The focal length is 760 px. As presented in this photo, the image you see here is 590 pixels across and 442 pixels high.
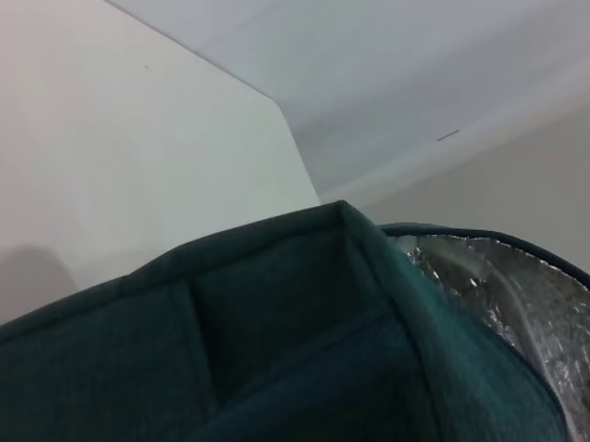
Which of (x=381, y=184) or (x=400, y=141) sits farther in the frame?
(x=381, y=184)

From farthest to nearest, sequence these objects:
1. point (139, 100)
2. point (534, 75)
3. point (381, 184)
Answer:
point (381, 184)
point (534, 75)
point (139, 100)

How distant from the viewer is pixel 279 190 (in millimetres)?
730

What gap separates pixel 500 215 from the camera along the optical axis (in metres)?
1.537

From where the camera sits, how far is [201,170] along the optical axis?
1.883 feet

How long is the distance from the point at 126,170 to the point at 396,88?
56.5cm

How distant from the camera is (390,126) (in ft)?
3.669

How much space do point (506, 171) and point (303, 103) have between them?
753 millimetres

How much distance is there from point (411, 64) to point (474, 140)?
53.9cm

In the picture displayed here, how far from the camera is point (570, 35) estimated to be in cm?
100.7

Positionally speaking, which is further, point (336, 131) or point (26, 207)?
point (336, 131)

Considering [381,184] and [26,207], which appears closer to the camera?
[26,207]

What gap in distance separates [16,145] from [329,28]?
1.359ft

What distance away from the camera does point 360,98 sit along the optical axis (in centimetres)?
94.8

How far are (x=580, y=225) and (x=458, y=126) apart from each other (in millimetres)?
415

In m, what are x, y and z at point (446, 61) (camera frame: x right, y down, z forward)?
(0.183, -0.193, 0.930)

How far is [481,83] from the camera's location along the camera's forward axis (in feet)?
3.505

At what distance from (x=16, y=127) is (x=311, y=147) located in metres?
0.729

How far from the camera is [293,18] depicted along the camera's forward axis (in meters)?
0.669

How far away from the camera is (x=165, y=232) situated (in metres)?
0.473

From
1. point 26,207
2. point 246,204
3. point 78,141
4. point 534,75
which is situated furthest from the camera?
point 534,75

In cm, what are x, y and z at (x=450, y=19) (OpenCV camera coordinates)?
(16.2, -21.1, 80.5)

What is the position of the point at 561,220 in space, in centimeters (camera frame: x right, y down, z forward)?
(52.1, -0.1, 151.2)
